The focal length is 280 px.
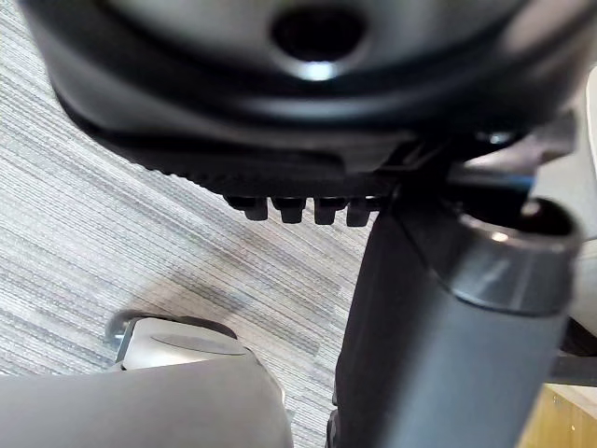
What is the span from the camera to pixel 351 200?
9.5 centimetres

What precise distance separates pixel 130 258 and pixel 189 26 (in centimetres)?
47.9

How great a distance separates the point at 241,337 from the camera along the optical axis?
475 millimetres

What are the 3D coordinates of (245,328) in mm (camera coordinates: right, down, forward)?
(-112, 154, 481)

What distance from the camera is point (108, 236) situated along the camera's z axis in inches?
16.88

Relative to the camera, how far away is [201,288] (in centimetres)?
46.6

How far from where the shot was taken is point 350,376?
65 mm

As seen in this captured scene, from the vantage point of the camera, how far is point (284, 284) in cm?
52.8

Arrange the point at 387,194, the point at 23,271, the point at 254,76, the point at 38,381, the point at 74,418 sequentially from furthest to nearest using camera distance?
1. the point at 23,271
2. the point at 38,381
3. the point at 74,418
4. the point at 387,194
5. the point at 254,76

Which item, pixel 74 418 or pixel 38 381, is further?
pixel 38 381

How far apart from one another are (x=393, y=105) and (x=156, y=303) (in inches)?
18.95

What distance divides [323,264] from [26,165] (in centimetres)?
50.2

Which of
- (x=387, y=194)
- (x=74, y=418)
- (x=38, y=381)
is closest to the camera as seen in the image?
(x=387, y=194)

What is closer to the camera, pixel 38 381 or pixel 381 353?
pixel 381 353

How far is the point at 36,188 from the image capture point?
403 mm

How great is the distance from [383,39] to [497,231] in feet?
0.11

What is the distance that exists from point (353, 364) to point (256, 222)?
1.591 feet

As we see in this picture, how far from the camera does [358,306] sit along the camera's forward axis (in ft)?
0.22

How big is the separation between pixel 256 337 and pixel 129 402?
1.281 ft

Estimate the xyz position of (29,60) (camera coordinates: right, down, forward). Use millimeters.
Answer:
(-450, -287, 429)

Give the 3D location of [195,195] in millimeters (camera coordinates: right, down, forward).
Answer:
(-206, -78, 496)

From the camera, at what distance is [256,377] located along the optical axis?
6.09 inches

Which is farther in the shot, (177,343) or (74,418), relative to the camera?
(177,343)
